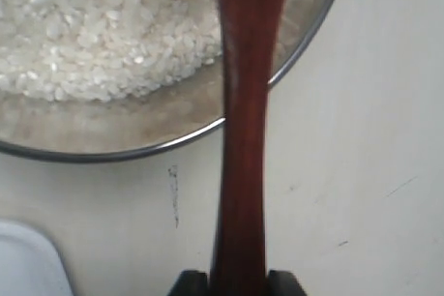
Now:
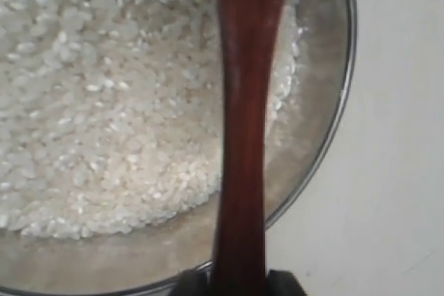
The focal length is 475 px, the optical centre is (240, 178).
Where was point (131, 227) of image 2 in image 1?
[110, 95]
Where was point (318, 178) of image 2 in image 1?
[308, 82]
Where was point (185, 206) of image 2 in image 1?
[169, 78]
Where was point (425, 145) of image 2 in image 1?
[418, 56]
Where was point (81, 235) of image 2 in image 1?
[55, 97]
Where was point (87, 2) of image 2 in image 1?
out of view
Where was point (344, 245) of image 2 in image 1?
[330, 160]
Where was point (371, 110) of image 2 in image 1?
[368, 9]
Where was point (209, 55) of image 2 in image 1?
out of view
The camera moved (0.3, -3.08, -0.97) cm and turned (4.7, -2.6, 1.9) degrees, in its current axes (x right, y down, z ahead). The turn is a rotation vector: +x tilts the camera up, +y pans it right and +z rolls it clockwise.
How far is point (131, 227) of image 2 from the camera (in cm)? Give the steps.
Same point in image 1: (110, 95)
Lens distortion: small
Without the rotation = (110, 95) rotated by (-4.7, 2.6, -1.9) degrees = (132, 139)
Shift in y = 139 − 227 = -88 px
Pixels from centre = 139 − 178 = -39 px
Depth = (focal length × move down − pixels from centre × move ahead) / shift = (475 × (-3.08) − (-39) × (-0.97)) / (-88) = (-1463 − 37.83) / (-88) = -1500.83 / (-88) = 17.1 cm
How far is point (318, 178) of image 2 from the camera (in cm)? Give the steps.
Same point in image 1: (308, 82)
Lens distortion: small
Without the rotation = (308, 82) rotated by (-4.7, 2.6, -1.9) degrees = (327, 119)
Shift in y = 119 − 178 = -59 px
Pixels from centre = 119 − 178 = -59 px
Depth = (focal length × move down − pixels from centre × move ahead) / shift = (475 × (-3.08) − (-59) × (-0.97)) / (-59) = (-1463 − 57.23) / (-59) = -1520.23 / (-59) = 25.8 cm
